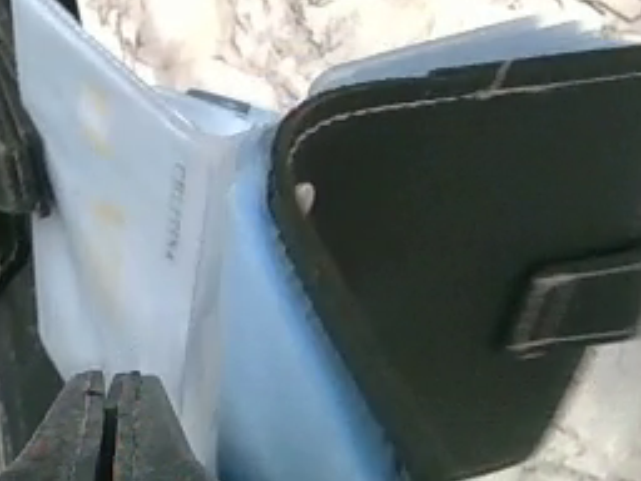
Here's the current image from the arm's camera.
Pixel <336, 336> from pixel <582, 402>, distance, in cm? Number only.
=> 18.5
Guess how far pixel <103, 432> is from the lens. (Unit: cm) Number only.
=> 11.4
Which is nearer to the camera, would you say: pixel <1, 324> or pixel <181, 121>?
=> pixel <181, 121>
Farther one, pixel <582, 402> or pixel <158, 326>?
=> pixel <582, 402>
i need the depth for pixel <336, 336>
(Unit: cm) Number only.
=> 12.0
Could you estimate how far pixel <81, 204> is from the camera, in cm? Number only.
=> 16.0
Estimate, in the real 3D scene, the distance from pixel <181, 121> to pixel <81, 204>. (Unit: cm) Number only.
=> 3.9
how far pixel <1, 324> from pixel <103, 432>
(Unit: cm) Number only.
=> 50.1
